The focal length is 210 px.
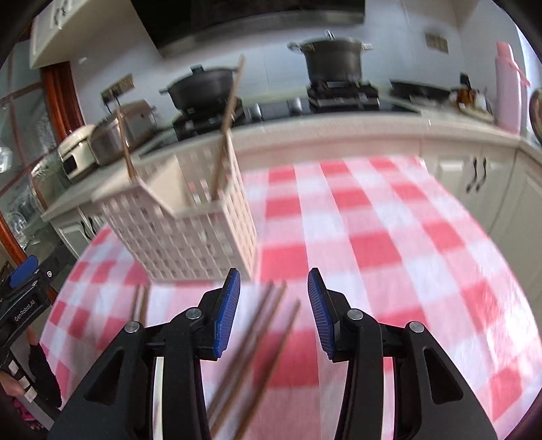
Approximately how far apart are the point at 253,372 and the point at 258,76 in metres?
1.03

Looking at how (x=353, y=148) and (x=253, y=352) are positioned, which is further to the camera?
(x=353, y=148)

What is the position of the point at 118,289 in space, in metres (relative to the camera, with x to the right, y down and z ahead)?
(-0.241, 0.108, 0.253)

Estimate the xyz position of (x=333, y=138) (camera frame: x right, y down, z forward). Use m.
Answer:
(0.130, -0.172, 0.403)

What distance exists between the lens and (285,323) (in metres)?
0.18

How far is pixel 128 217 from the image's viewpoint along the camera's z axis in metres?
0.17

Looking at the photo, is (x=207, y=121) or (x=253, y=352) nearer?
(x=253, y=352)

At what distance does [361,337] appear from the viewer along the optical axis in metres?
0.06

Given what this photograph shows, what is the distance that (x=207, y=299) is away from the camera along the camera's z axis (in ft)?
0.29

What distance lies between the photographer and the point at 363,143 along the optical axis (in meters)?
0.41

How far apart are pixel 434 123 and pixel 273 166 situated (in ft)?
1.37

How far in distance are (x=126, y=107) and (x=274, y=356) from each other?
0.95 meters

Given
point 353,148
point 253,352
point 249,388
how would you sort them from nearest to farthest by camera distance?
point 249,388
point 253,352
point 353,148

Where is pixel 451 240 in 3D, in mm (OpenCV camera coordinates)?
(245, 26, 206)

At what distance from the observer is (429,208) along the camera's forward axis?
0.26 metres

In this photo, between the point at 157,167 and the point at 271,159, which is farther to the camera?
the point at 271,159

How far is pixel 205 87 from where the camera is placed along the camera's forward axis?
531 mm

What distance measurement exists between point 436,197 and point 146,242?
1.426 ft

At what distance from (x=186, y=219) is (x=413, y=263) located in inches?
9.73

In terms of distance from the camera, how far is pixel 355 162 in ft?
1.39

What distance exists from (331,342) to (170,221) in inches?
6.47

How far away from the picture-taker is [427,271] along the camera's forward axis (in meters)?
0.19

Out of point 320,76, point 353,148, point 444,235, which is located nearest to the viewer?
point 444,235
